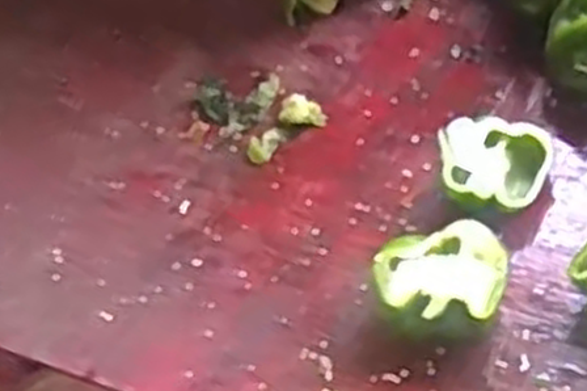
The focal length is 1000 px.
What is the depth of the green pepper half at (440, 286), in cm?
68.1
